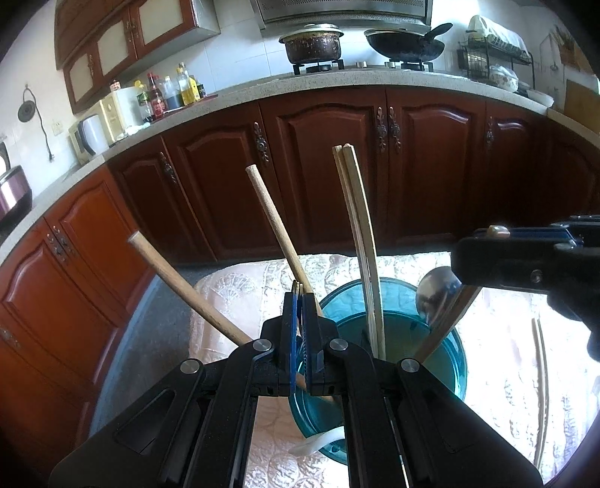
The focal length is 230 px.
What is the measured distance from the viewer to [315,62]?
69.0cm

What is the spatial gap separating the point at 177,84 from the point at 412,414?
1311 millimetres

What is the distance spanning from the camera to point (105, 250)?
78.2 cm

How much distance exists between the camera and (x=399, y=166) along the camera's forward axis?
71.1 cm

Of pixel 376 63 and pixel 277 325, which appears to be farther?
pixel 376 63

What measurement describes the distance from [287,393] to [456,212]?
39.38 inches

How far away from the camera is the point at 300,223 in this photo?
0.918 meters

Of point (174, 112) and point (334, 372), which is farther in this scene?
point (174, 112)

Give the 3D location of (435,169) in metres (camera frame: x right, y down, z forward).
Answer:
(0.499, -0.277, 0.691)

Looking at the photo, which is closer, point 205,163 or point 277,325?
point 277,325

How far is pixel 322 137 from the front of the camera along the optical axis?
685mm

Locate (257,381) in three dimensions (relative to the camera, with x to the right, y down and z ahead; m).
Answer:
(-0.013, 0.045, 0.068)

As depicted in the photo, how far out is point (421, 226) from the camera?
0.860 metres

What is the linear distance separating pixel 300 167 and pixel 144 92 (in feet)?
3.063

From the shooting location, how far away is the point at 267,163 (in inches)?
29.96

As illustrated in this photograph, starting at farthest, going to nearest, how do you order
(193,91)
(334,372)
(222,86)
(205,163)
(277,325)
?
(222,86), (193,91), (205,163), (277,325), (334,372)

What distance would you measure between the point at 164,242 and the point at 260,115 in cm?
81.4

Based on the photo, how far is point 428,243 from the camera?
911 mm

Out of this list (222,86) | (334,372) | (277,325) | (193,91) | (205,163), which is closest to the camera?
(334,372)

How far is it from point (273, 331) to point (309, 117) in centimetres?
70.5

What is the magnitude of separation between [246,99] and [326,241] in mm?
635

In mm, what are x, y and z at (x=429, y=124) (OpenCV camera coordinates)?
(436, -401, 593)

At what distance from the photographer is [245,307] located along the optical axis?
0.272 metres
